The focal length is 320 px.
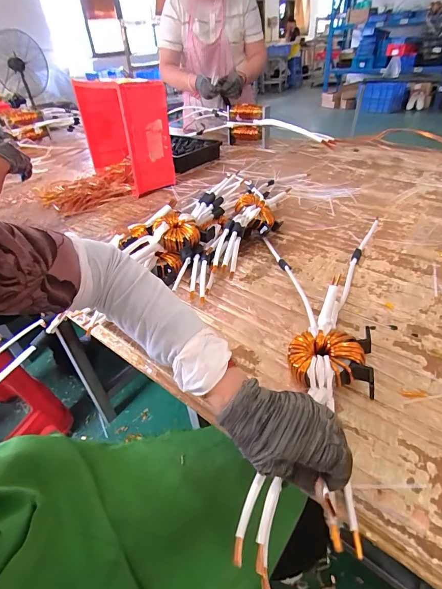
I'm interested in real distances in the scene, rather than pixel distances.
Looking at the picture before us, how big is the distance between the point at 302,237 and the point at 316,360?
38.4 centimetres

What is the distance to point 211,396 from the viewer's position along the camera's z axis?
12.63 inches

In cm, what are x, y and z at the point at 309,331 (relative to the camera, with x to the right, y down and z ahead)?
(12.3, 5.2, 44.8)

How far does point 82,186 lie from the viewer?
3.507ft

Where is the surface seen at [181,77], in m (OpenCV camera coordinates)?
(-0.183, -1.012, 1.496)

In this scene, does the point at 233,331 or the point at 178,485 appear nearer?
the point at 178,485

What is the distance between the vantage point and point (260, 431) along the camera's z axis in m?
0.290

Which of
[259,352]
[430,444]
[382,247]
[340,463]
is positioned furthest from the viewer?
[382,247]

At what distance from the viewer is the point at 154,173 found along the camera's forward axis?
39.73 inches

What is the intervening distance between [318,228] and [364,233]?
10.1 centimetres

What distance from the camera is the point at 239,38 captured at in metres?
1.475

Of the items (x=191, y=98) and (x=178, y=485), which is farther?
(x=191, y=98)

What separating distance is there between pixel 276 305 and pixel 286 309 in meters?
0.019

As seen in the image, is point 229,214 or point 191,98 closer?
point 229,214

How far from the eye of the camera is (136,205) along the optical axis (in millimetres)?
950

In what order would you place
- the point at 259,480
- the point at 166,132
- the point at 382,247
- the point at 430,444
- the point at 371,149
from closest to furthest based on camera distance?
the point at 259,480 → the point at 430,444 → the point at 382,247 → the point at 166,132 → the point at 371,149

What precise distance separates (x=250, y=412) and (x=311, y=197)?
755mm

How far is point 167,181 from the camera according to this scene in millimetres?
1027

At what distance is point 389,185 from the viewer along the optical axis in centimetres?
92.6

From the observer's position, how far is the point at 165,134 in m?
0.969

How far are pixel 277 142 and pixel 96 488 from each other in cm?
132.1

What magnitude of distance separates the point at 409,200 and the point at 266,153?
608mm

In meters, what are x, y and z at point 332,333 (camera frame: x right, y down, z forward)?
(0.150, 0.052, 0.431)
